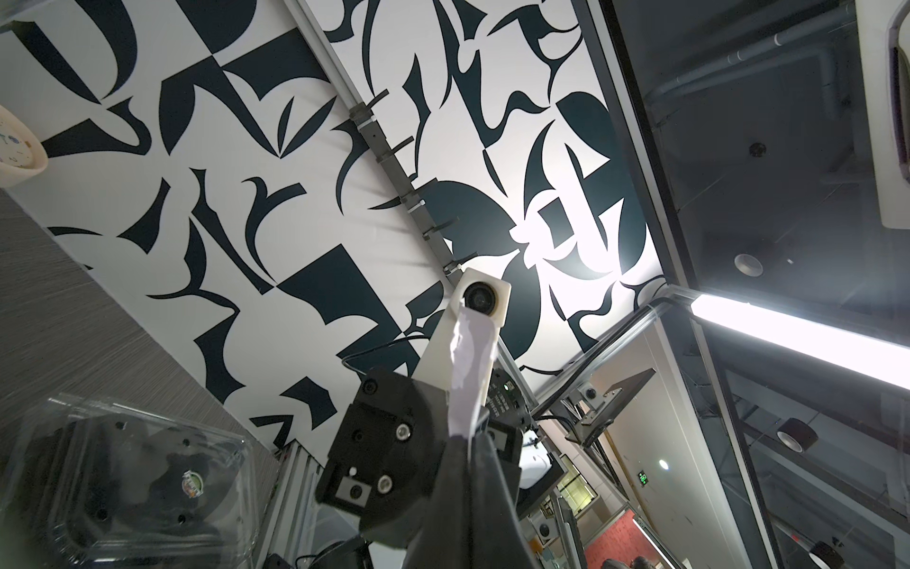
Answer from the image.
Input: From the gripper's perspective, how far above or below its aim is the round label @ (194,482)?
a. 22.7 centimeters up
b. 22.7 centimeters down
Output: b. 22.7 centimeters down
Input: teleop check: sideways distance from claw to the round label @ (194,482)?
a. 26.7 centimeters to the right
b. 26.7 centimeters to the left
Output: b. 26.7 centimeters to the left
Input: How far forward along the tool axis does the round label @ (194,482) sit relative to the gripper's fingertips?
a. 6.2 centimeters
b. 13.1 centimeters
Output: b. 13.1 centimeters
